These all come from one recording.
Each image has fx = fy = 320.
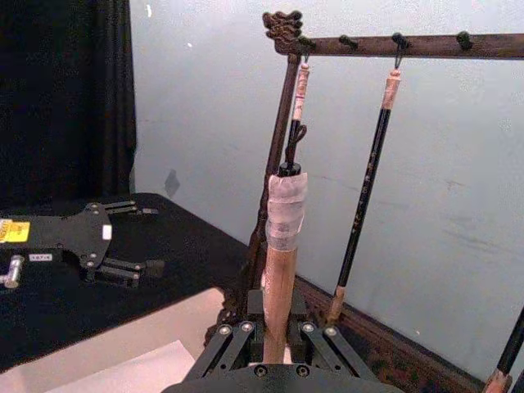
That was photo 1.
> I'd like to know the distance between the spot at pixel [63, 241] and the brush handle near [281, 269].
Around 26.6 cm.
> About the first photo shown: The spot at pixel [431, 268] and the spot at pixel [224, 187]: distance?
approx 41.4 cm
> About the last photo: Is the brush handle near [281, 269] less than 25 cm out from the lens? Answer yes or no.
yes
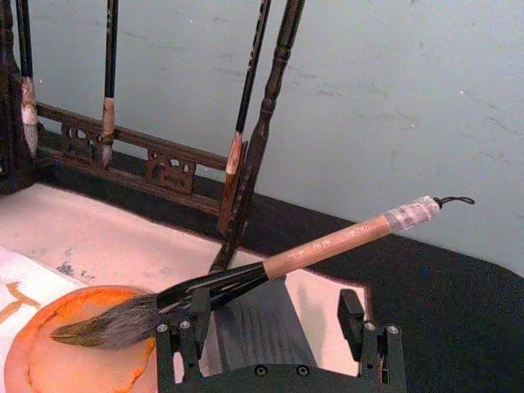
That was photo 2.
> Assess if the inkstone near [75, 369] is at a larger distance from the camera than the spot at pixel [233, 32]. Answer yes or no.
no
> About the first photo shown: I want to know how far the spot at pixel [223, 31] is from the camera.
The depth is 61.6 cm.
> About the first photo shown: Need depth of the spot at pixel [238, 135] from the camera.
Estimated at 62.8 cm.
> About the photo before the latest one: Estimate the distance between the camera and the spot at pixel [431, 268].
Depth: 40.8 cm.
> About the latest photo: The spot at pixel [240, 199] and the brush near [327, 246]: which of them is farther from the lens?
Probably the spot at pixel [240, 199].
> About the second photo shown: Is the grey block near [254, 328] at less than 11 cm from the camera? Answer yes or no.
no
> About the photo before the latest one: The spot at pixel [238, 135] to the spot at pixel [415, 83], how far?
It's about 33.0 cm.
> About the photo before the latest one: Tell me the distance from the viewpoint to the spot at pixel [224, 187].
I'd estimate 67.9 cm.
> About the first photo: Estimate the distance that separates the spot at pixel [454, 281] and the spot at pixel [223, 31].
Approximately 56.8 cm.
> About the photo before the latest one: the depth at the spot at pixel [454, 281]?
It's about 39.2 cm away.
